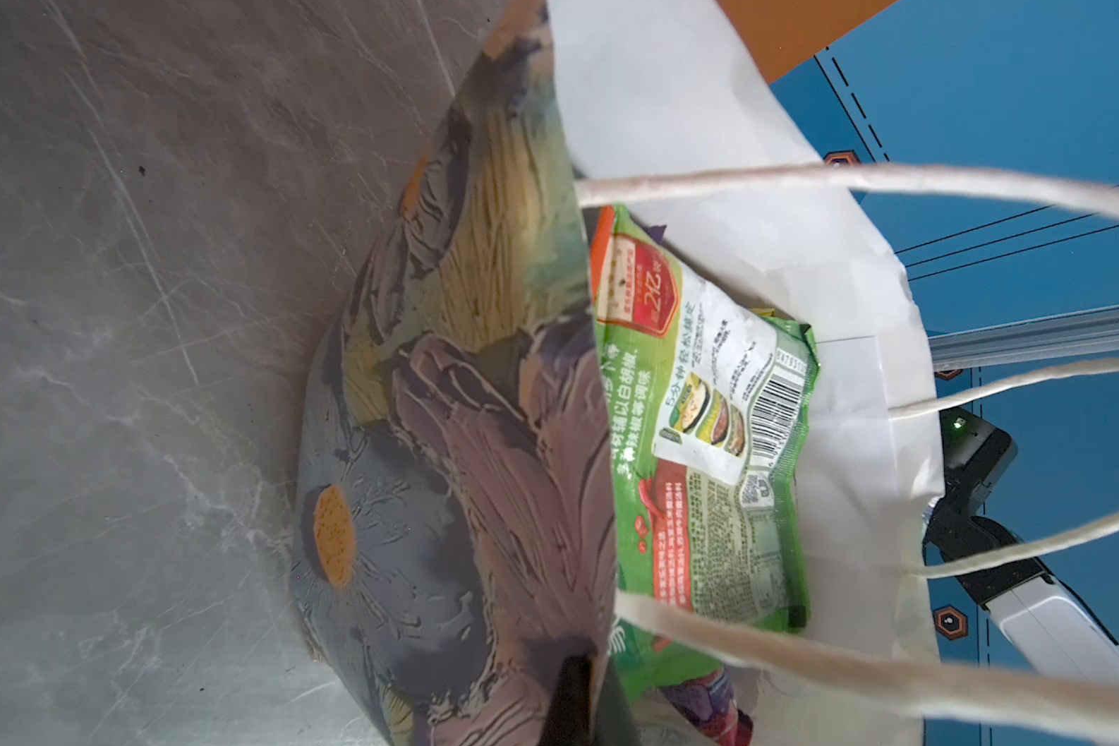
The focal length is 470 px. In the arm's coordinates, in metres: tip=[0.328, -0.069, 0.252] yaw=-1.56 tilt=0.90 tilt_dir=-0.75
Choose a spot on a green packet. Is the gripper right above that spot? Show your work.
Green packet: at (707, 371)
Spot straight below the gripper: (320, 552)
Error right in the picture ≈ 0.060 m
Error up in the picture ≈ 0.070 m
Picture right, in the arm's axes = (cos(yaw), sin(yaw)) = (cos(-1.56), sin(-1.56)) = (0.011, -1.000)
Picture up, in the arm's axes = (-sin(yaw), cos(yaw)) = (1.000, 0.011)
Move = error right × picture right + error up × picture up = 0.060 × (0.011, -1.000) + 0.070 × (1.000, 0.011) = (0.071, -0.059) m
Goal = tip + move = (0.328, -0.069) + (0.071, -0.059) = (0.399, -0.128) m
Distance to move = √(0.071² + (-0.059)²) = 0.092 m
Lined up (within 0.02 m)? 0.092 ≥ 0.02, so no
